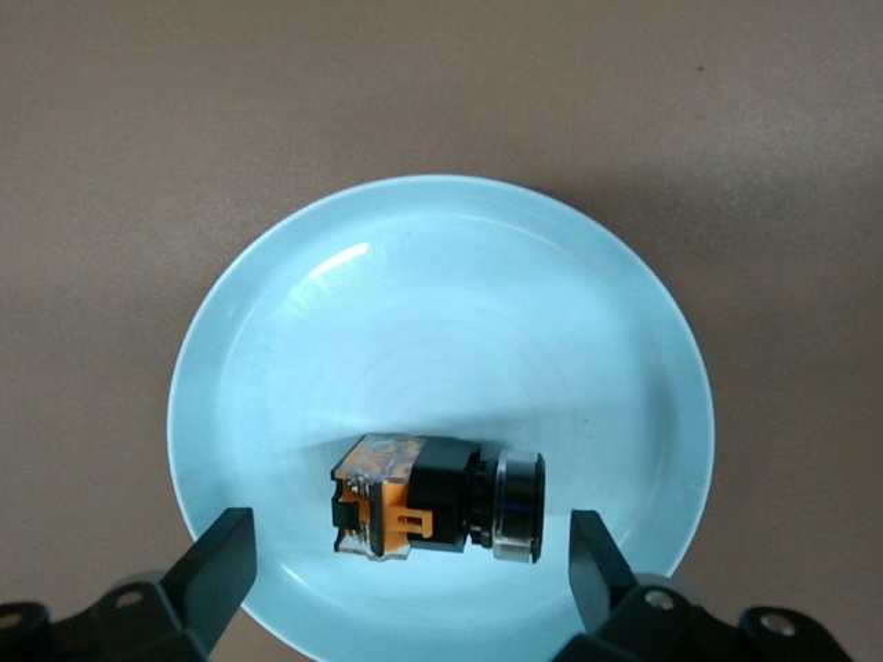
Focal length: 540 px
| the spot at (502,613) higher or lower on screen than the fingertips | lower |
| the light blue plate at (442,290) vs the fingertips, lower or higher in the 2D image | higher |
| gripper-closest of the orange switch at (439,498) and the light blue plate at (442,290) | the orange switch |
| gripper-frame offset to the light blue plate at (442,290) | 0.9 cm right, 7.6 cm up, 2.9 cm forward |
